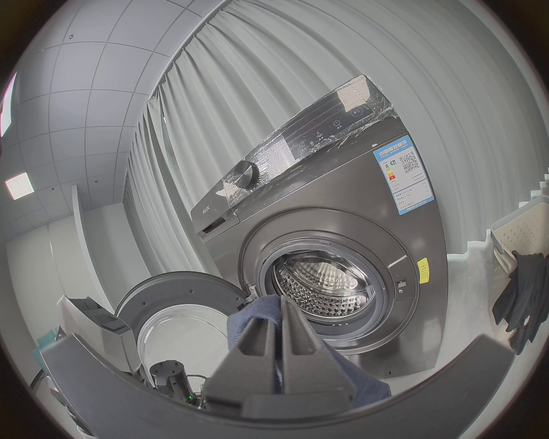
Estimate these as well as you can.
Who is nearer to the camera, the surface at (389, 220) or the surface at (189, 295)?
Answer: The surface at (389, 220), I think.
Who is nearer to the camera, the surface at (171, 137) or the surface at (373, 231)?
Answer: The surface at (373, 231), I think.
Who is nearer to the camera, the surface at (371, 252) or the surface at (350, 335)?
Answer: The surface at (371, 252), I think.
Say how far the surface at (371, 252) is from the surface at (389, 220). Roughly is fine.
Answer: My estimate is 3 inches.
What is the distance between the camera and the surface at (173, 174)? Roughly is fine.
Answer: I'd estimate 48 inches.
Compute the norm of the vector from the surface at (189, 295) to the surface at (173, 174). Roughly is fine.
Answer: Best guess: 52 inches.
